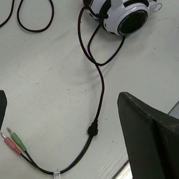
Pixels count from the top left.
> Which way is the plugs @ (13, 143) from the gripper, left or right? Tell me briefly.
Left, I think.
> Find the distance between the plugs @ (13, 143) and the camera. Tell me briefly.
Around 32.3 centimeters.
